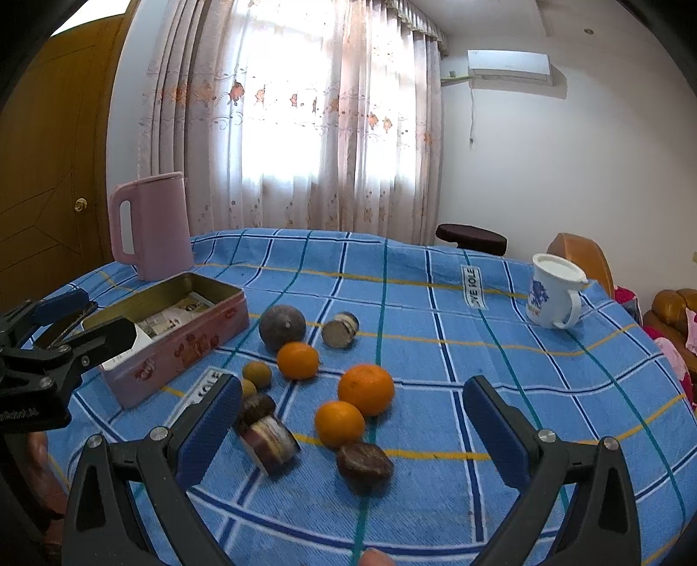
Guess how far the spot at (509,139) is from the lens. 1789 millimeters.
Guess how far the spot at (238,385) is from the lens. 104 millimeters.
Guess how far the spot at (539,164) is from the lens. 1697 millimeters.
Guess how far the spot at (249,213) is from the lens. 1187 millimeters.
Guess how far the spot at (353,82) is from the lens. 1244 millimeters.
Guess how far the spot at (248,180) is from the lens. 1119 millimeters.
